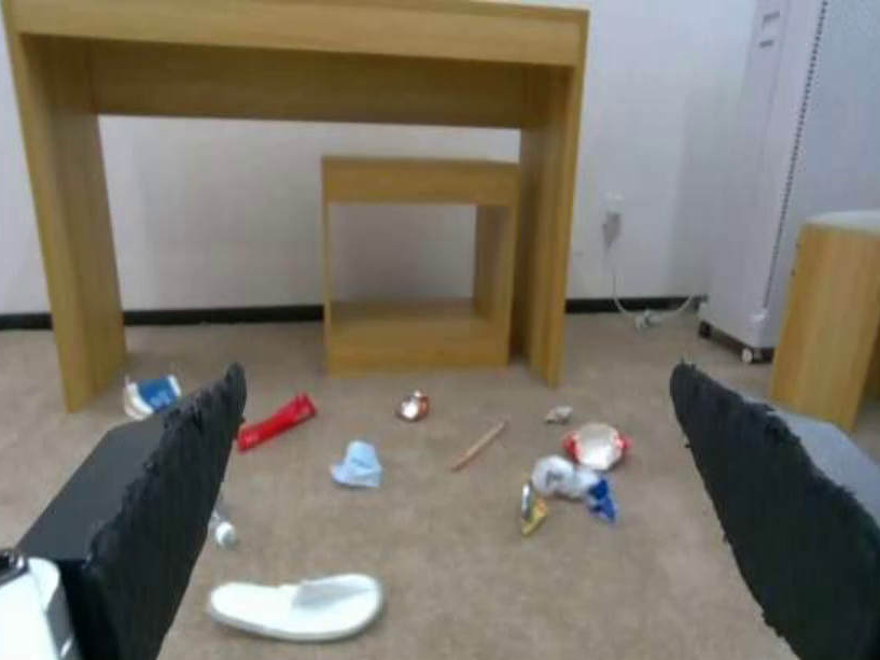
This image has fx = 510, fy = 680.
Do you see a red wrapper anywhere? Yep
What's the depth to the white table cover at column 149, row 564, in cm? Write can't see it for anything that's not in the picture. can't see it
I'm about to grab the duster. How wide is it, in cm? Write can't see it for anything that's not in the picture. can't see it
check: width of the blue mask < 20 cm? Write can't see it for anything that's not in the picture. Yep
